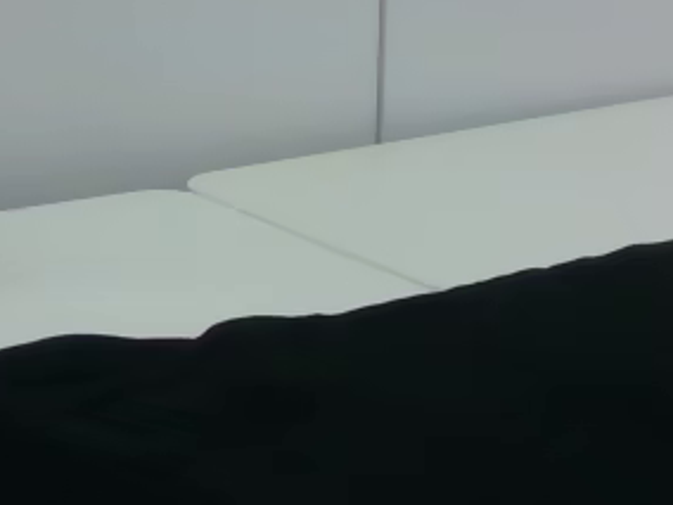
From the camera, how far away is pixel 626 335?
0.637m

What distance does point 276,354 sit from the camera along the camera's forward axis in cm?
60.1

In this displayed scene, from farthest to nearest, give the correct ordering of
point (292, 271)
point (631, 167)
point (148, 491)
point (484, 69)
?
point (484, 69) → point (631, 167) → point (292, 271) → point (148, 491)

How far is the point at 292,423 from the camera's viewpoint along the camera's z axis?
1.758ft

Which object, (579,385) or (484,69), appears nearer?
(579,385)

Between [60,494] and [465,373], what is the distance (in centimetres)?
18.9

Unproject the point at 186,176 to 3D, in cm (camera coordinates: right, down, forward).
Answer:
(-10.2, -5.1, 96.5)

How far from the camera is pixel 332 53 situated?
1.005m

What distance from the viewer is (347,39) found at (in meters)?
1.009

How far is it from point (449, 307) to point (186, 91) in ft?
1.129

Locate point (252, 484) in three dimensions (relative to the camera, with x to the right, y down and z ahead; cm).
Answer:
(-2.8, 7.9, 48.7)

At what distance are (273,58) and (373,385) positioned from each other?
449 mm

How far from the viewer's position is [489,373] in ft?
1.935

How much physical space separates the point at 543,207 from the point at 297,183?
0.156 metres

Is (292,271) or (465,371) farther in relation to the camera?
(292,271)

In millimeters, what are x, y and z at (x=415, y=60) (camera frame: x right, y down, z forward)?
(57, -140, 1046)

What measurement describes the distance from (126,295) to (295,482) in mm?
223

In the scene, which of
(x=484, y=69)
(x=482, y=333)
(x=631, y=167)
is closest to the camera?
(x=482, y=333)

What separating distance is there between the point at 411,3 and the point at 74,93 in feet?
0.868

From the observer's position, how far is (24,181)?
0.902 m

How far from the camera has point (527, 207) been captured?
85.3 cm

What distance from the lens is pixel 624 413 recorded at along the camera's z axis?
1.823 feet

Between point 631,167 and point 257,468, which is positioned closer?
point 257,468
